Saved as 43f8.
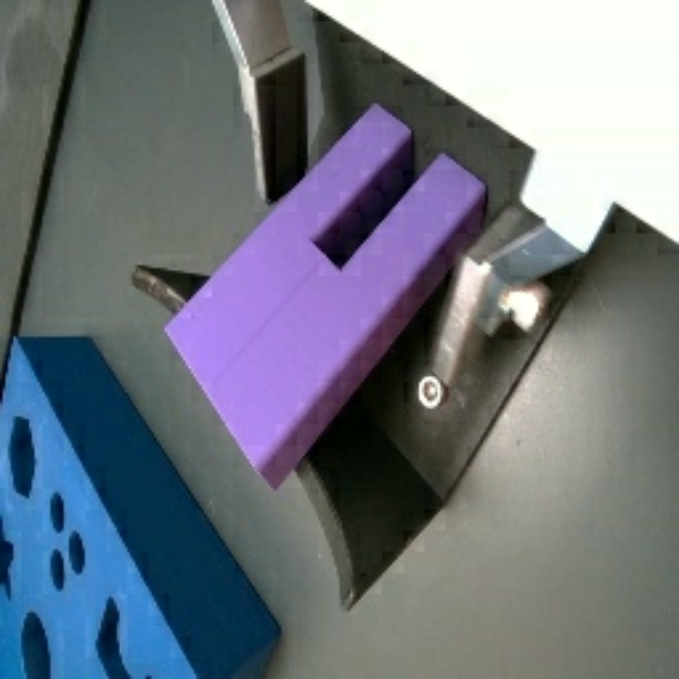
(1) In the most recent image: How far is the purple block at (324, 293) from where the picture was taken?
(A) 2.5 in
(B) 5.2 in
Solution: (B) 5.2 in
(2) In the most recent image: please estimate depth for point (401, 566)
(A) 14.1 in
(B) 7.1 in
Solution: (B) 7.1 in
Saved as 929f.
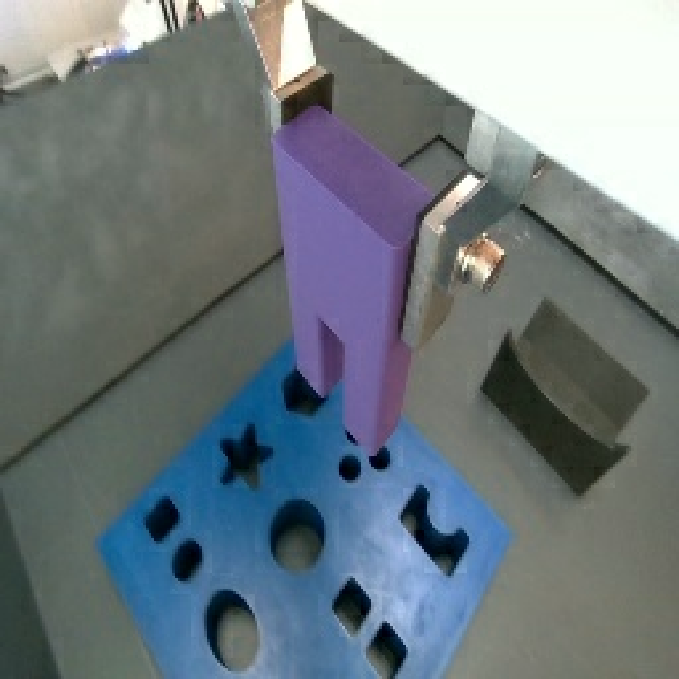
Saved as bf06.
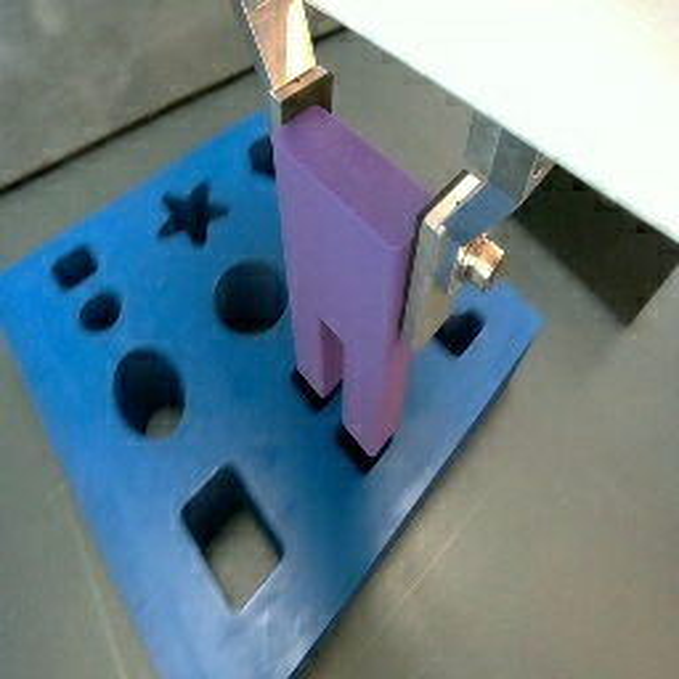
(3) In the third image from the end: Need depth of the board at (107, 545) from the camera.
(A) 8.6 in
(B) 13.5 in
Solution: (A) 8.6 in
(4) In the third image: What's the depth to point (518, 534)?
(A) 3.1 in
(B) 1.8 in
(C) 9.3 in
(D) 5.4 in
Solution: (C) 9.3 in
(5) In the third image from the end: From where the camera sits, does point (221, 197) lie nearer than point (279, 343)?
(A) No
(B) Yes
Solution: (A) No
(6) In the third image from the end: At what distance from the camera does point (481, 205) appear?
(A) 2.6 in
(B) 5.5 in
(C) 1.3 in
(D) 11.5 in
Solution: (B) 5.5 in
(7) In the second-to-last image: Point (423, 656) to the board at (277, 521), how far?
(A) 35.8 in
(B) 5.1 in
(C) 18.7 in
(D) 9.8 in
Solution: (B) 5.1 in
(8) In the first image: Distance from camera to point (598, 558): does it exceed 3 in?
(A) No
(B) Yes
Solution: (B) Yes
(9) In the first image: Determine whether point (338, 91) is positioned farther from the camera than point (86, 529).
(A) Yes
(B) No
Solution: (B) No
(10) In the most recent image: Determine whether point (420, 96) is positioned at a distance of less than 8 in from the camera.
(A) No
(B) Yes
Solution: (A) No
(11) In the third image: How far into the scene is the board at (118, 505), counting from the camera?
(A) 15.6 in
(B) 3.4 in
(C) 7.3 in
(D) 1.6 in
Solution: (C) 7.3 in
